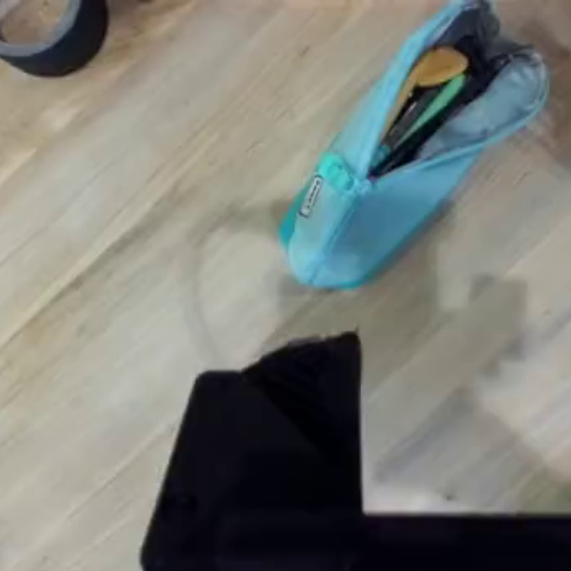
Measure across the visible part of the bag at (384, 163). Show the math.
Physical span ~ 23.5 cm
Opposite edges: (288, 260), (509, 39)
Span in the image = sqrt((509 - 288)**2 + (260 - 39)**2) = 313 px
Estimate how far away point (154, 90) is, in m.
0.473
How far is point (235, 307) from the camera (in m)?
0.487
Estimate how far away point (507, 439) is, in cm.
50.1
